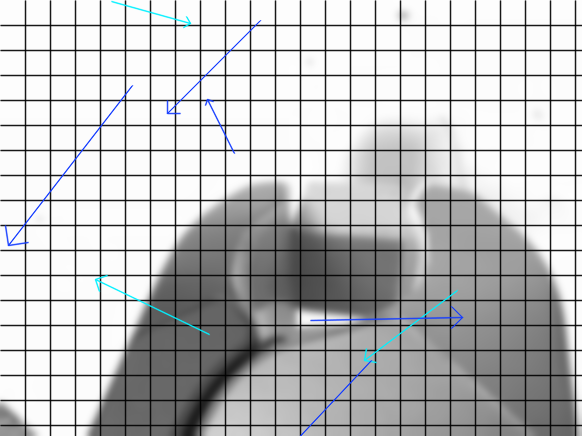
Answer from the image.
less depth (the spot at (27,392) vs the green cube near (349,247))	green cube near (349,247)
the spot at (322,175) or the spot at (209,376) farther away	spot at (322,175)
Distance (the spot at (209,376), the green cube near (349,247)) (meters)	0.061
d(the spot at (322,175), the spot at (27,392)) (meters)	0.457
